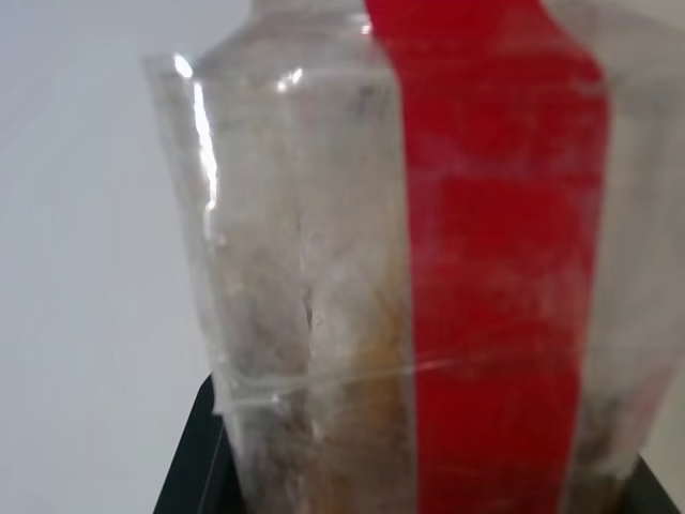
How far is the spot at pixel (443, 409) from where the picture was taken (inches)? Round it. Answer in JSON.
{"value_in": 3}
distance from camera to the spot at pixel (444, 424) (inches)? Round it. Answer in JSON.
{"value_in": 3}
